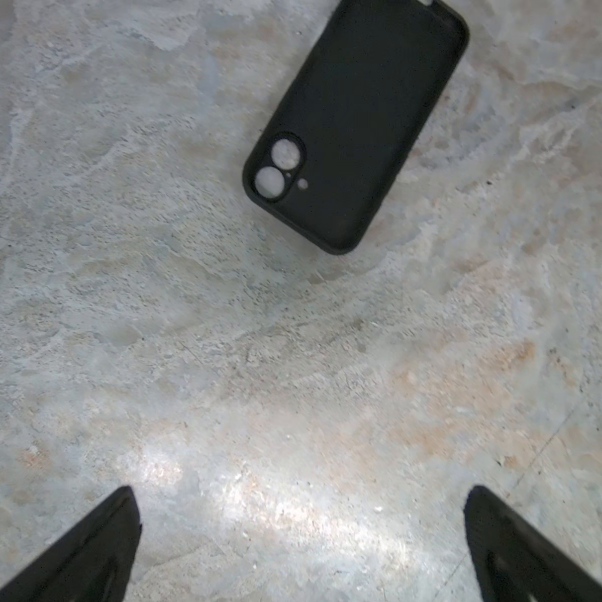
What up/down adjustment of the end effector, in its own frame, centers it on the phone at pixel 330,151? up by 7.7 centimeters
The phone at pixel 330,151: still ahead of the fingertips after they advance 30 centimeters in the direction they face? no
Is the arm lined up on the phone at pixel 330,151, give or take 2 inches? no
